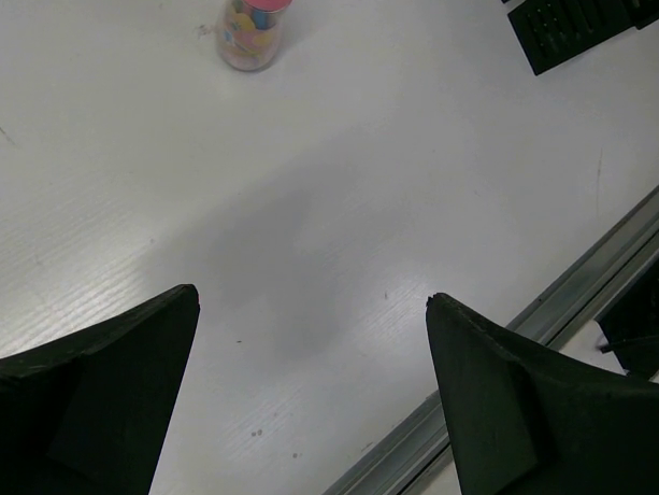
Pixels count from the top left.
So which is further, pixel [541, 427] or pixel [333, 372]?
(1) pixel [541, 427]
(2) pixel [333, 372]
Answer: (2) pixel [333, 372]
So how far away from us is pixel [581, 42] in this picture?
(1) 0.410 m
(2) 0.686 m
Answer: (1) 0.410 m
Pixel [584, 235] and pixel [375, 188]: which of them is farther from the lens?
(1) pixel [584, 235]
(2) pixel [375, 188]
Answer: (1) pixel [584, 235]
